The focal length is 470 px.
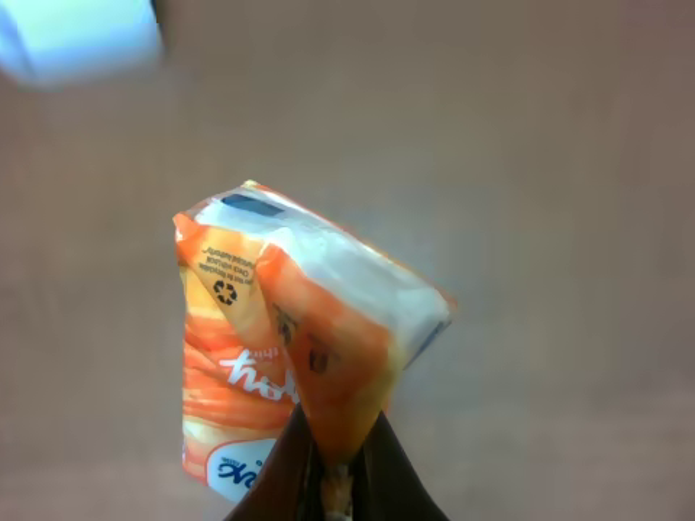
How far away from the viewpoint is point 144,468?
205 millimetres

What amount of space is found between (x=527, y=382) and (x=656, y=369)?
0.059 m

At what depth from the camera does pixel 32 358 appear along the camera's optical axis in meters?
0.217

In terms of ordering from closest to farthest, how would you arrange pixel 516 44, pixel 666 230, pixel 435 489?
pixel 435 489 → pixel 666 230 → pixel 516 44

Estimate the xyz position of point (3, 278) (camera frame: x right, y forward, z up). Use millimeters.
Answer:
(-170, 227, -9)

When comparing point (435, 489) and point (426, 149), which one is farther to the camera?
point (426, 149)

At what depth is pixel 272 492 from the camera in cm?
6.1

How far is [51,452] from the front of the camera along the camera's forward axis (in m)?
0.207

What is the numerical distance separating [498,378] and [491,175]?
0.100 meters

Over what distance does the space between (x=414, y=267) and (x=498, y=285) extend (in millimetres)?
40

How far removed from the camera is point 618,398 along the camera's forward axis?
210 mm

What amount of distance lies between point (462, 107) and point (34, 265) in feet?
0.765

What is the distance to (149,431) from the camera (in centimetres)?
20.8

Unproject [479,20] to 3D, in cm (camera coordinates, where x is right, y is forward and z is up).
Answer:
(7.5, 26.4, 13.5)

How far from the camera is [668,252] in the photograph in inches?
8.96

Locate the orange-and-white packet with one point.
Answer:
[300,348]

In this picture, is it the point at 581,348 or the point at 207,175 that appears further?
the point at 207,175

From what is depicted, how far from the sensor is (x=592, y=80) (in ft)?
0.832
